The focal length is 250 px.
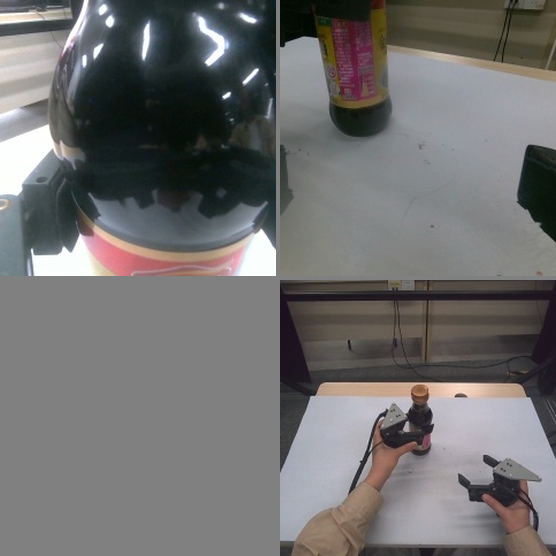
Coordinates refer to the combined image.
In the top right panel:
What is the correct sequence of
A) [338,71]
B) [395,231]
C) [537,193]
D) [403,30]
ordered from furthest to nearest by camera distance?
[403,30]
[338,71]
[395,231]
[537,193]

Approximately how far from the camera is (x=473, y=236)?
0.168m

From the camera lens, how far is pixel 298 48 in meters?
0.500

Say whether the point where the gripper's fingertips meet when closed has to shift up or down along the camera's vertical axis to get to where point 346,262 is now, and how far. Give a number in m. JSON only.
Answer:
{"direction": "down", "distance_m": 0.067}

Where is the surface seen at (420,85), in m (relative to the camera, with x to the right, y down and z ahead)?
(0.003, -0.073, 0.355)

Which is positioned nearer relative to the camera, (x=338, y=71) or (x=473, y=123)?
(x=338, y=71)

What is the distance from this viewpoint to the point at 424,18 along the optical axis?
1.488 meters

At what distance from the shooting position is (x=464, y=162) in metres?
0.226

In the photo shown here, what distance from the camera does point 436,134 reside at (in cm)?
26.0

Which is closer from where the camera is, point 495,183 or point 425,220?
point 425,220

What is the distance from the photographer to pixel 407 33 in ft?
5.176

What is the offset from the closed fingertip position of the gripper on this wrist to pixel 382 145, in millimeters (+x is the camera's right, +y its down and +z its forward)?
(-26, -1, 129)

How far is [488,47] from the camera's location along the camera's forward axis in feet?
4.722

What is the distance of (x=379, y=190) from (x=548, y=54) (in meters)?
1.432

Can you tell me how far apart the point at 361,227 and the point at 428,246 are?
47 mm

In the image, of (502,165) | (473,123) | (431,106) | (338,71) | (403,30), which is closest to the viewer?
(338,71)

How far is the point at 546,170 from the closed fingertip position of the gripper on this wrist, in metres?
0.055

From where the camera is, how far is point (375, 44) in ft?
0.670

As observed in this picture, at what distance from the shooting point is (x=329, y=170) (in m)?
0.209

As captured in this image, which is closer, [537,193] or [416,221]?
[537,193]

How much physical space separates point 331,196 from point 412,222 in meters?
0.066

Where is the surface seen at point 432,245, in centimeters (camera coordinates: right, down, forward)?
(0.9, 6.8, 16.0)

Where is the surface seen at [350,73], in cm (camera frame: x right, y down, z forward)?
(-5.7, -5.5, 20.5)

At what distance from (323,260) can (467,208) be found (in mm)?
104

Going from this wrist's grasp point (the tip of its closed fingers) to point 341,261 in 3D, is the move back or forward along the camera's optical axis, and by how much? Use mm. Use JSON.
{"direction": "forward", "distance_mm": 34}

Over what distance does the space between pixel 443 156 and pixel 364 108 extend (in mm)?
85

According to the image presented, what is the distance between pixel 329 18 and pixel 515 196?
193 mm
